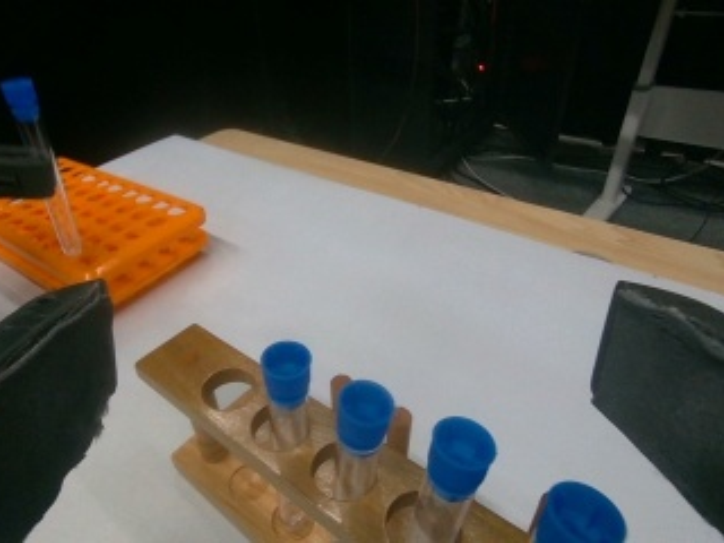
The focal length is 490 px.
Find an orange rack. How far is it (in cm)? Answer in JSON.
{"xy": [145, 236], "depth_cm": 38.5}
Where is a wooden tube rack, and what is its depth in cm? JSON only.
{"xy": [209, 360], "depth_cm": 21.6}
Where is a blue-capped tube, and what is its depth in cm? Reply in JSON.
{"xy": [365, 406], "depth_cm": 14.3}
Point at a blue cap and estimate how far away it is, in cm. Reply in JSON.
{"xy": [580, 519], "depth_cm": 11.3}
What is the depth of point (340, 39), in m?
1.509
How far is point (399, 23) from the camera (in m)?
1.408
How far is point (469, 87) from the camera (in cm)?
191.4
